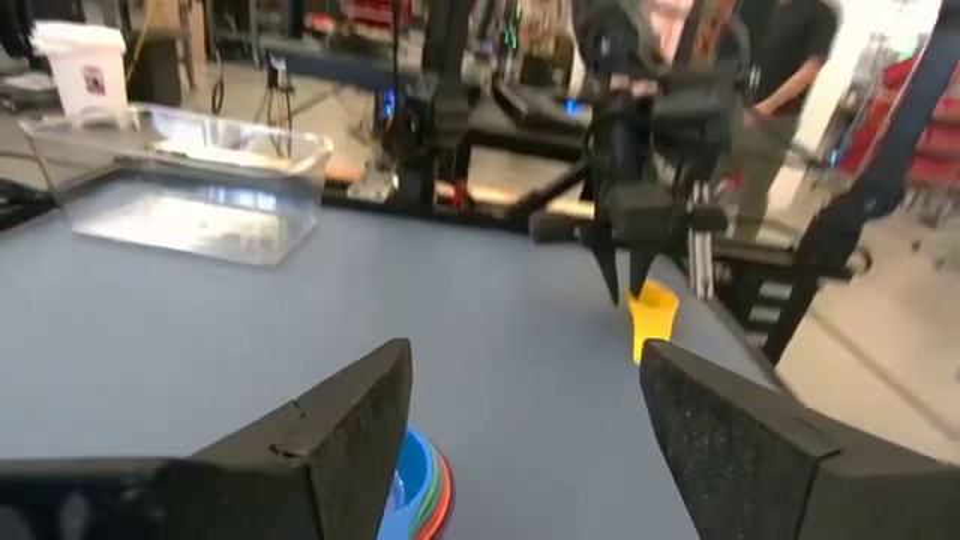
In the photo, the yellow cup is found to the right of the gripper.
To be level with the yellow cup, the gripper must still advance 35.1 centimetres.
